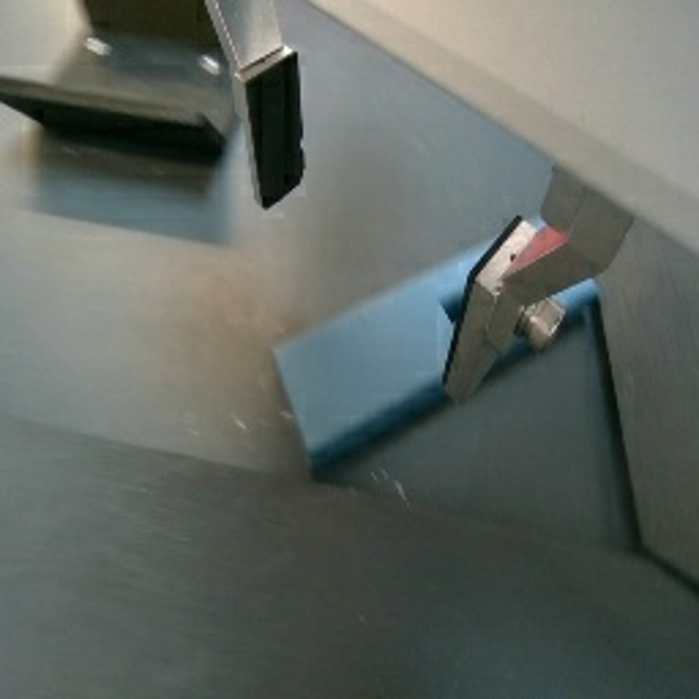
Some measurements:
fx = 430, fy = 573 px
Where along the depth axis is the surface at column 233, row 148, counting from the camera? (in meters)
Around 0.25 meters.
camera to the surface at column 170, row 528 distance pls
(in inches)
Around 5 inches.
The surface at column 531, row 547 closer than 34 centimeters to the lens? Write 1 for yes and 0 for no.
1
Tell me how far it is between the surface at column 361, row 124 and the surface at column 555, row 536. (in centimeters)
Around 21 centimeters.
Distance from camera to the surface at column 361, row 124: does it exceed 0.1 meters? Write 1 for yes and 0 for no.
1
